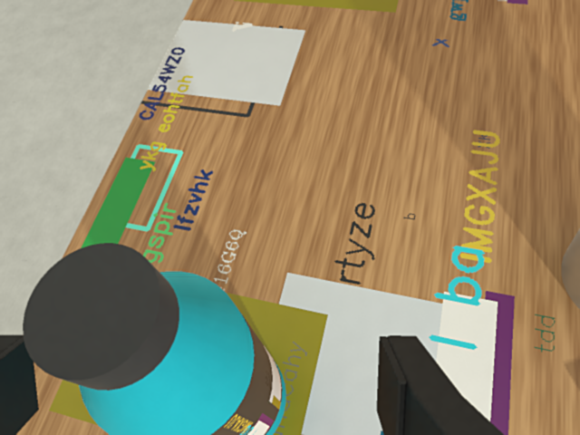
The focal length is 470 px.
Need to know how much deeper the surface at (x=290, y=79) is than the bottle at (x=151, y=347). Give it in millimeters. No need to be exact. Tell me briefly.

By about 212 millimeters.

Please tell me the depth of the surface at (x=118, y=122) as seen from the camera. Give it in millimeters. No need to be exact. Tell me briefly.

Its depth is about 1337 millimeters.

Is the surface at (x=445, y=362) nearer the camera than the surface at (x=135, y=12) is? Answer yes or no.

Yes.

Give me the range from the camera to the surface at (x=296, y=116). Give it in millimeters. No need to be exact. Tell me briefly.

That's 296 millimeters.

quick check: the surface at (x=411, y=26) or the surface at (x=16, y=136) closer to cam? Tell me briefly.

That would be the surface at (x=411, y=26).

